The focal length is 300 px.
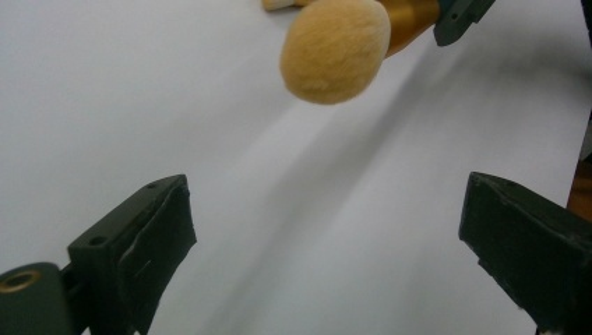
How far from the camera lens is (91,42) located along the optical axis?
0.24 metres

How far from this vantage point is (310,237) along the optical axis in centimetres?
18.4

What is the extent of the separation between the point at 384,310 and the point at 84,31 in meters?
0.30

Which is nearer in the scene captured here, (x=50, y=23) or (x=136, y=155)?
(x=136, y=155)

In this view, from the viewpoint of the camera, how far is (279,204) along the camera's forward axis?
0.19m

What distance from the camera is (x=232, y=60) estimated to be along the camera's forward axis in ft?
0.82

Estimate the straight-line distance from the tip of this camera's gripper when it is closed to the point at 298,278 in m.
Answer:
0.08

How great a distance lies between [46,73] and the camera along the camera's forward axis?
21.5 centimetres

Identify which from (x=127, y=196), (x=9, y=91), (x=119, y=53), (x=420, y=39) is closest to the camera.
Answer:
(x=127, y=196)

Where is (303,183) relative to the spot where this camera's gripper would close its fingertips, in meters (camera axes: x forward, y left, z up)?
(0.088, 0.005, -0.003)

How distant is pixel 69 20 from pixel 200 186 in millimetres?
191

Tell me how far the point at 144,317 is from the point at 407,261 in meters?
0.16

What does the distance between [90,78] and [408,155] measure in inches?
9.49

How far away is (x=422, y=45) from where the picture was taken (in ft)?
0.99

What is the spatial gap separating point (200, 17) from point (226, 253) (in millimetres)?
214

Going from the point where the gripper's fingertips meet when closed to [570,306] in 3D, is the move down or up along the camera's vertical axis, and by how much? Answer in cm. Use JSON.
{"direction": "down", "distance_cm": 2.1}

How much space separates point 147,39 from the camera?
9.74 inches

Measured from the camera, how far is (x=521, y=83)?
0.29 metres

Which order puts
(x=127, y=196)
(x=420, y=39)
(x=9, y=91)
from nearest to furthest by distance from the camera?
(x=127, y=196), (x=9, y=91), (x=420, y=39)

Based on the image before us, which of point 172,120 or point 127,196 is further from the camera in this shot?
point 172,120

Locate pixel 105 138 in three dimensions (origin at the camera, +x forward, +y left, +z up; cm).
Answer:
(19.6, 12.5, 1.9)

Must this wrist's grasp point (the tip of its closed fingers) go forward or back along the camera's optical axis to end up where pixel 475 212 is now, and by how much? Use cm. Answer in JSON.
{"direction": "back", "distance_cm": 2.5}

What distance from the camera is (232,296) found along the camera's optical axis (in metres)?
0.16

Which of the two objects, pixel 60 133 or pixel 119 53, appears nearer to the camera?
pixel 60 133

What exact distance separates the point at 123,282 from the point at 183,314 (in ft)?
0.35

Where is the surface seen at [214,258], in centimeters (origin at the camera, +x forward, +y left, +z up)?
(16.9, 4.6, -5.1)

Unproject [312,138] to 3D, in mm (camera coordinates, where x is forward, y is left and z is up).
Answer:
(221, -11, 21)
